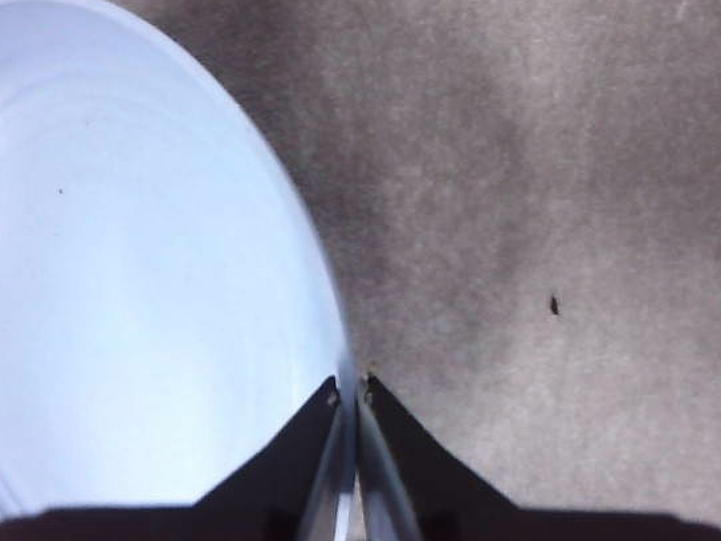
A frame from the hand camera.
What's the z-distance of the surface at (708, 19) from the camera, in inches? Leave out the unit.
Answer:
6.6
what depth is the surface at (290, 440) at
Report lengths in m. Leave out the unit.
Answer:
0.097
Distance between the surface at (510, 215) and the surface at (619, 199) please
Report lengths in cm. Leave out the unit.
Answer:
3.1
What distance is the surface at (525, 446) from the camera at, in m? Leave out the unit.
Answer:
0.191
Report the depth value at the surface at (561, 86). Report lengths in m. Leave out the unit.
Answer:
0.182
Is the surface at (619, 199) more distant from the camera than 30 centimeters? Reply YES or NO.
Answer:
NO
